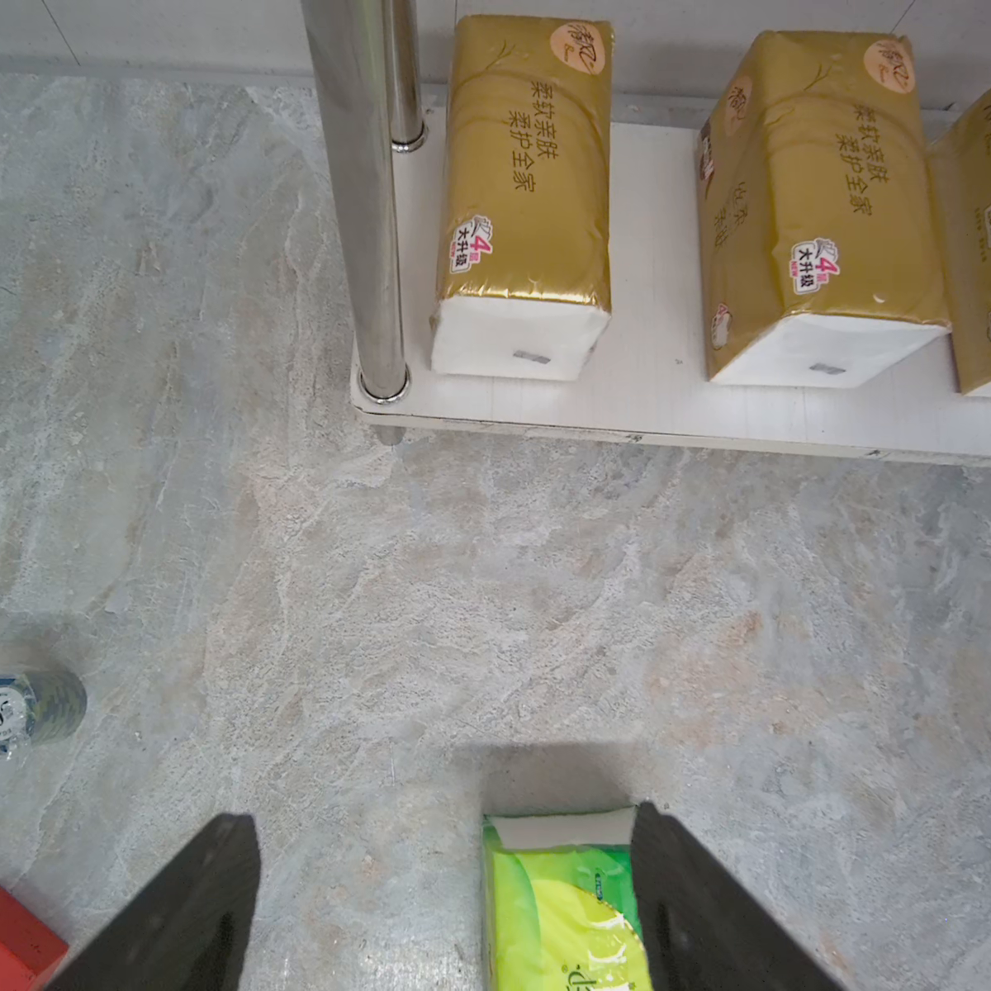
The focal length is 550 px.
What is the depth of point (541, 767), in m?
0.338
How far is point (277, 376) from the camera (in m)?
0.381
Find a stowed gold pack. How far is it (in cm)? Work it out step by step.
Location: (522, 263)
Edges: (445, 191), (608, 202)
Size in pixels = √((608 - 445)² + (202 - 191)²) = 163 px
Real size ≈ 7.6 cm
Depth = focal length × real size / size in pixels = 550 × 7.6 / 163 = 25.6 cm
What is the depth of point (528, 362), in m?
0.298
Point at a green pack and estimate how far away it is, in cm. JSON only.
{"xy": [561, 882], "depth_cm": 26.8}
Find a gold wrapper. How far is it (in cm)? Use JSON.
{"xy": [819, 239], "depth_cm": 25.6}
